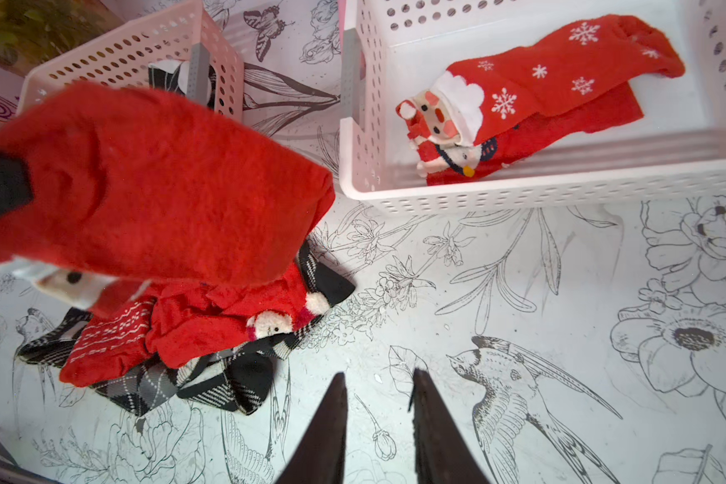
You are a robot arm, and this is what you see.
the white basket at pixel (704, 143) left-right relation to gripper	right
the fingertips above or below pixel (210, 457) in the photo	above
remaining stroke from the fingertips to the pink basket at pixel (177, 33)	34 centimeters
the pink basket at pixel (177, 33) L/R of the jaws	left
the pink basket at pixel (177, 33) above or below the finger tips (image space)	above
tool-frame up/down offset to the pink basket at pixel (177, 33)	13 centimeters up
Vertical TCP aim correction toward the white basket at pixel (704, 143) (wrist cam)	up
